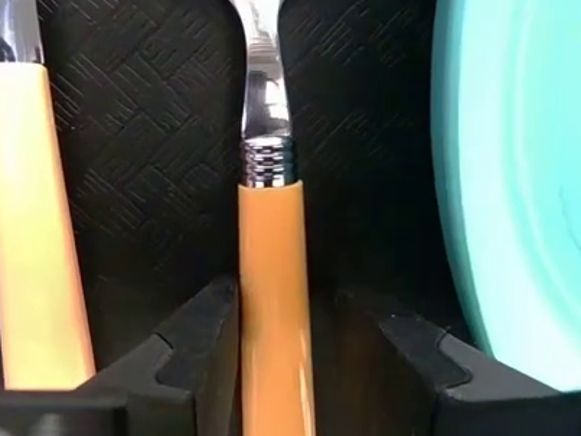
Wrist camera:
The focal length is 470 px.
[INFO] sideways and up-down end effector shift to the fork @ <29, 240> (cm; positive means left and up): 5.1, 2.1
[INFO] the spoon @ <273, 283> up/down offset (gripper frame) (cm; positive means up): 1.2
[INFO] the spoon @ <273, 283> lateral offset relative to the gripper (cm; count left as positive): 0.5
